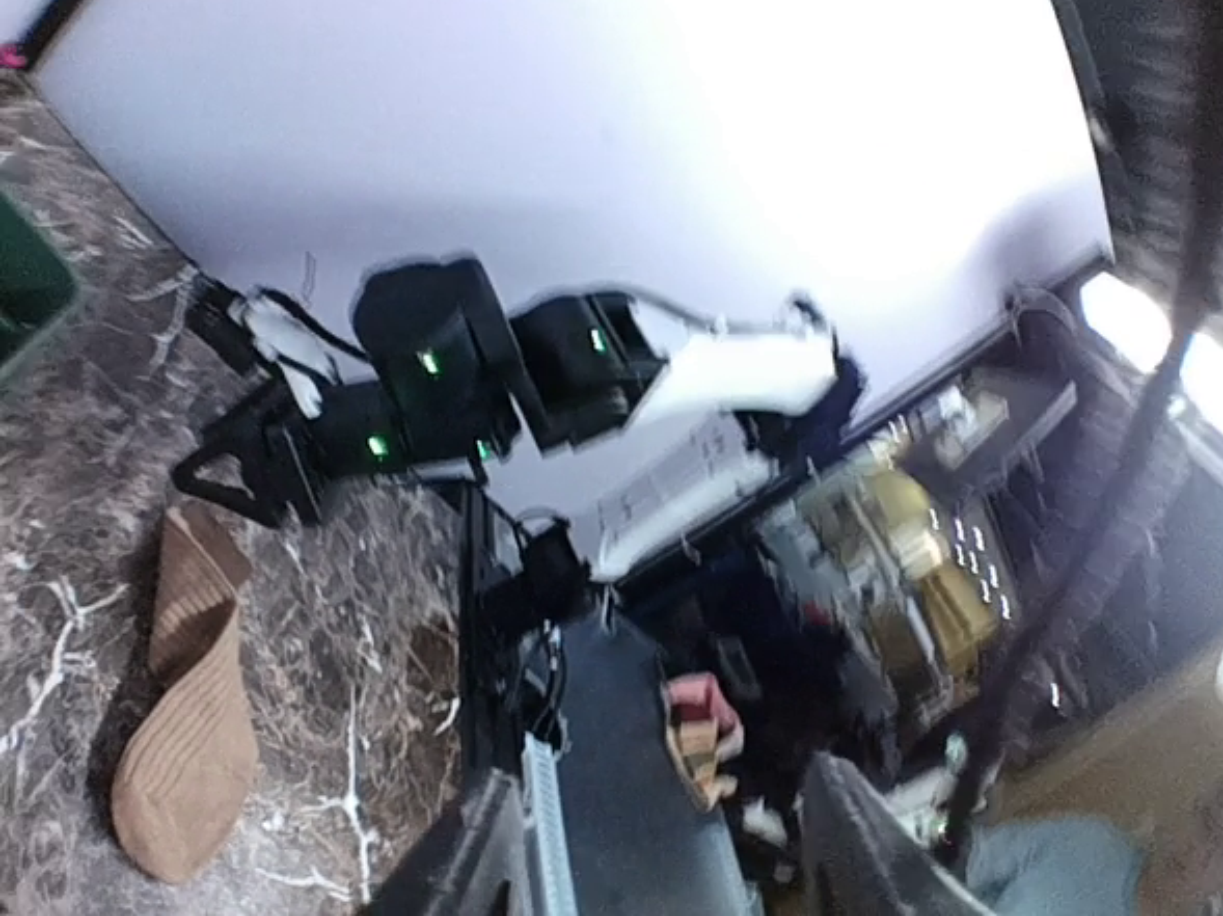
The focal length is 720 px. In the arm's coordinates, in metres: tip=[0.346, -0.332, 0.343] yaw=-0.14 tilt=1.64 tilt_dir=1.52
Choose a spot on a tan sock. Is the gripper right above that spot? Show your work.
Tan sock: at (192, 759)
Going straight down, the gripper lands: below the image
Offset right in the image ≈ 0.008 m
Offset up in the image ≈ 0.170 m
Image right, in the arm's axes = (cos(yaw), sin(yaw)) = (cos(-0.14), sin(-0.14)) = (0.990, -0.140)
Image up, in the arm's axes = (-sin(yaw), cos(yaw)) = (0.140, 0.990)
Move = offset right * image right + offset up * image up = 0.008 * (0.990, -0.140) + 0.170 * (0.140, 0.990) = (0.032, 0.167) m
Target = tip + move = (0.346, -0.332) + (0.032, 0.167) = (0.378, -0.165) m
Distance to move = sqrt(0.032^2 + 0.167^2) = 0.170 m
Lined up (within 0.02 m)? 0.170 >= 0.02, so no
